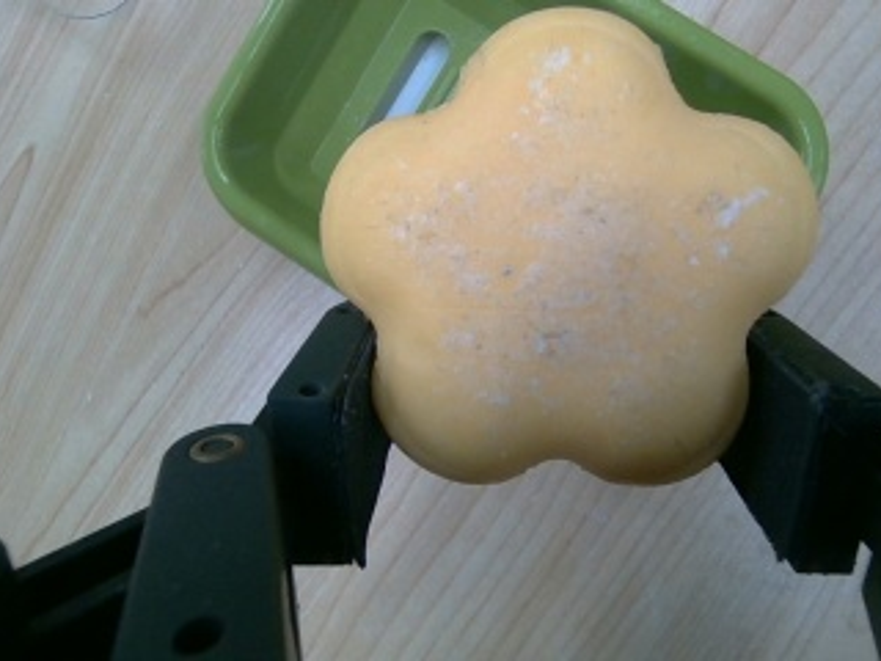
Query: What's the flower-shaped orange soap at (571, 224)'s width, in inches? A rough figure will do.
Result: Just about 2 inches.
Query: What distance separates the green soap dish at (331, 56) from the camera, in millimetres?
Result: The depth is 152 millimetres.
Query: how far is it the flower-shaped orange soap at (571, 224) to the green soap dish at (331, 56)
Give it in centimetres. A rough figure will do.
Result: Straight line: 12 centimetres.
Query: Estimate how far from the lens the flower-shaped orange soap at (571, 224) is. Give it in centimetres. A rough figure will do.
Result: Somewhere near 6 centimetres.
